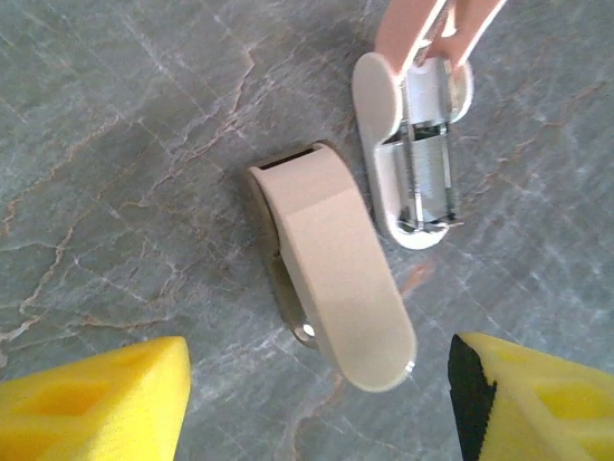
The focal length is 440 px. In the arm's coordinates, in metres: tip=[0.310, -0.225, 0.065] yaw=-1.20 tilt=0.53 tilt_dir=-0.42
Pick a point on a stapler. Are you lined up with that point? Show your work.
Stapler: at (413, 160)
Spot straight below the gripper: (258, 291)
Error right in the image ≈ 0.045 m
Error up in the image ≈ 0.041 m
Image right, in the arm's axes = (cos(yaw), sin(yaw)) = (cos(-1.20), sin(-1.20)) = (0.362, -0.932)
Image up, in the arm's axes = (-sin(yaw), cos(yaw)) = (0.932, 0.362)
Move = error right * image right + error up * image up = 0.045 * (0.362, -0.932) + 0.041 * (0.932, 0.362) = (0.055, -0.027) m
Target = tip + move = (0.310, -0.225) + (0.055, -0.027) = (0.365, -0.252) m
Length of the move = sqrt(0.055^2 + (-0.027)^2) = 0.061 m
Lined up (within 0.02 m)? 0.061 >= 0.02, so no
